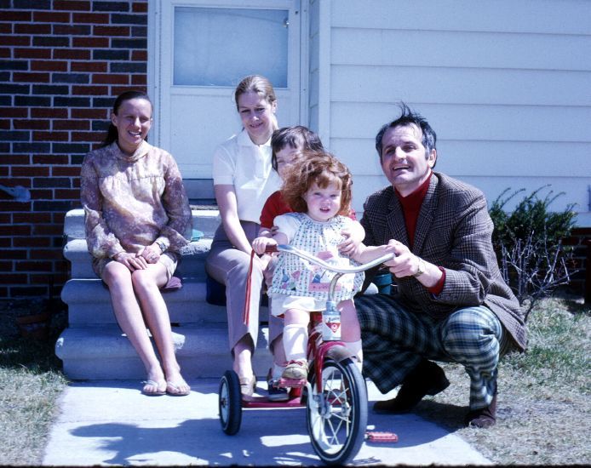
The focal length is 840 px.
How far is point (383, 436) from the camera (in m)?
3.307
